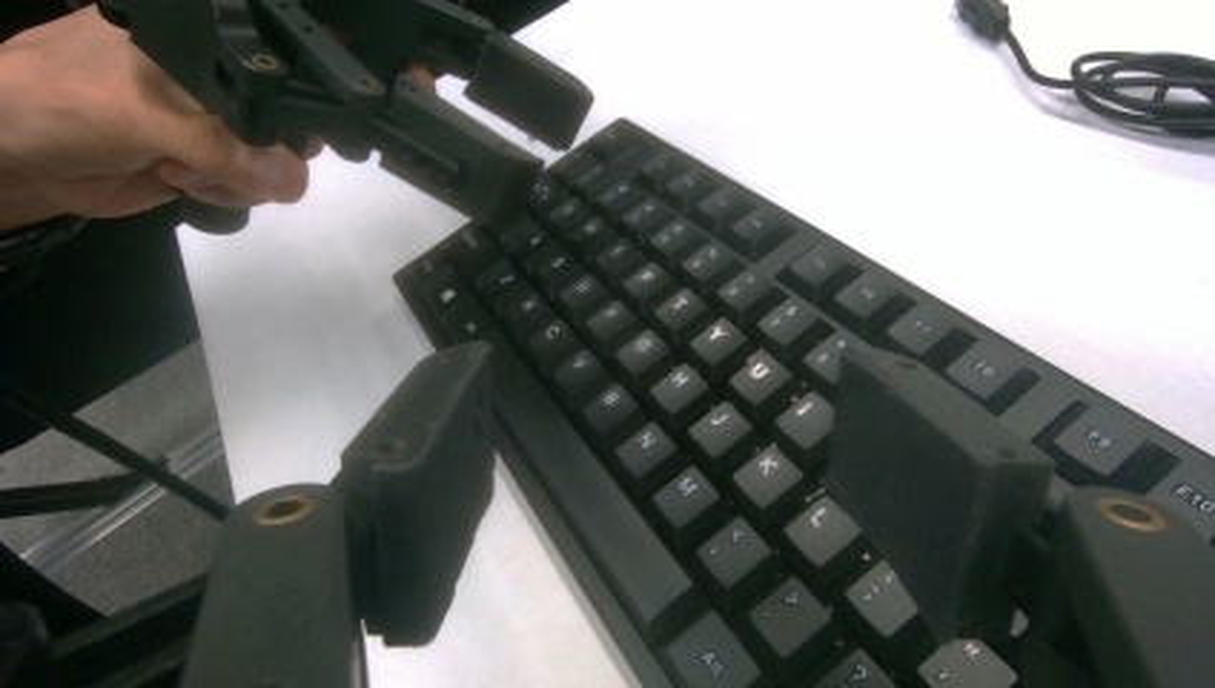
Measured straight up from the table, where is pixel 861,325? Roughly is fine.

About 22mm

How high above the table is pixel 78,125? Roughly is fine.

About 114mm

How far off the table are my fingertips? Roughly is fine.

About 81mm

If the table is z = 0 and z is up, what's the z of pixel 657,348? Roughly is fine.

About 21mm

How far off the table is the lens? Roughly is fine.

About 171mm

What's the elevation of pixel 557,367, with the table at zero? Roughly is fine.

About 17mm

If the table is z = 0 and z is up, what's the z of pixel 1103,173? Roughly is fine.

About 0mm

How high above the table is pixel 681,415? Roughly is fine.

About 20mm

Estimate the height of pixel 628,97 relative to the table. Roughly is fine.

About 0mm

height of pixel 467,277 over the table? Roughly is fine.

About 17mm

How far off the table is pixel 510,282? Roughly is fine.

About 19mm

